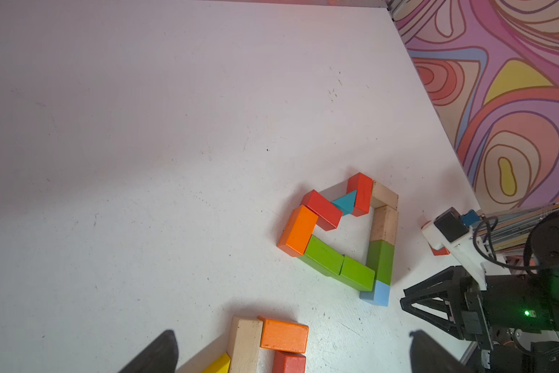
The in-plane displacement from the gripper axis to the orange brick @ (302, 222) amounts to 1.6 cm right and 7.8 cm down.
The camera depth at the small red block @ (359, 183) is 39.4 cm.
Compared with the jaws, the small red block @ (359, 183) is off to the right.
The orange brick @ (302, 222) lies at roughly 33.0 cm from the camera.
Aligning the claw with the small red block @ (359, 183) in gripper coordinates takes 11.3 cm right and 5.7 cm down.
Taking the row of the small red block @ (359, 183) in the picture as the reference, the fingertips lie below it.
